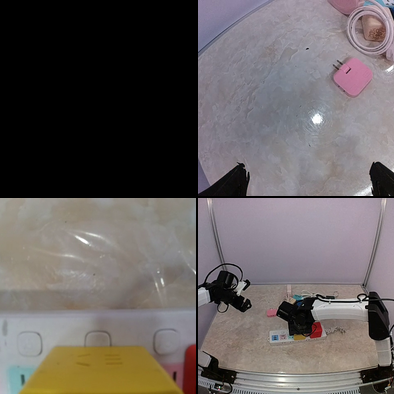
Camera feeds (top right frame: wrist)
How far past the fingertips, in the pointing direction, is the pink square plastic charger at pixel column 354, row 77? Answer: 18.1cm
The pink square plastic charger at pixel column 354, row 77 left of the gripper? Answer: no
